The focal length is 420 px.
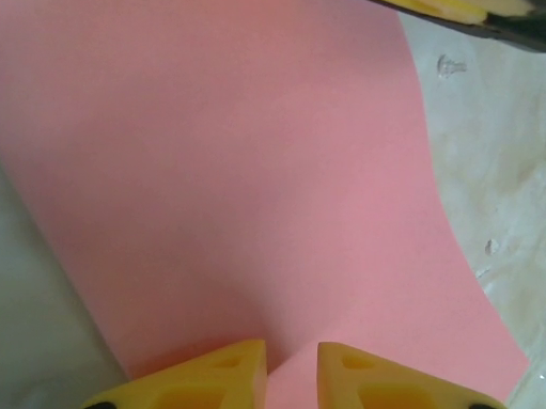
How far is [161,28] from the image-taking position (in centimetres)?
7.5

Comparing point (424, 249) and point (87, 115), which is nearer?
point (87, 115)

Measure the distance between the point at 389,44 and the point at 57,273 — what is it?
91 millimetres

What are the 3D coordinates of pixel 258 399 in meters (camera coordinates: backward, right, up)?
(-0.077, -0.003, -0.036)

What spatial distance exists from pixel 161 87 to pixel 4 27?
2.4 cm

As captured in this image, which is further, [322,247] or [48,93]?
[322,247]

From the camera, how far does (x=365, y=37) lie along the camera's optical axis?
10.1 cm

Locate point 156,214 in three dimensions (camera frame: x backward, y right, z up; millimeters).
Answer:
(-80, -22, -2)

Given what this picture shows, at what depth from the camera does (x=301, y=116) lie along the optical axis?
0.311ft

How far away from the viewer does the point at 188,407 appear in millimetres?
72

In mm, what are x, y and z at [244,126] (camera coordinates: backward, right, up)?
(-87, -6, 16)

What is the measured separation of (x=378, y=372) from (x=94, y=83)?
6.9 cm

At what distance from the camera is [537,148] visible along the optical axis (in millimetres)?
159

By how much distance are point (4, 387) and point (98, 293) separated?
0.021 m

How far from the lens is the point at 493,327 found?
0.538 ft

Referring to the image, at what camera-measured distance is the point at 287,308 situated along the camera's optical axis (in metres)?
0.103

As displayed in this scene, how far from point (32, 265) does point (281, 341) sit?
58 millimetres

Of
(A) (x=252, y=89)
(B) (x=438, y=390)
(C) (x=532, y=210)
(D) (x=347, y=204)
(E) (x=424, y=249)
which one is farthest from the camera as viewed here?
(C) (x=532, y=210)

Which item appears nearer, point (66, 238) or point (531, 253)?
point (66, 238)

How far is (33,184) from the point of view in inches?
2.69

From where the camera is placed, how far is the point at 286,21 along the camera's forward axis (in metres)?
0.088

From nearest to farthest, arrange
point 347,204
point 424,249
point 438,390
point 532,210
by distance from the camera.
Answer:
point 438,390 → point 347,204 → point 424,249 → point 532,210

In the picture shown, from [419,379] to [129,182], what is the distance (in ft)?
0.201
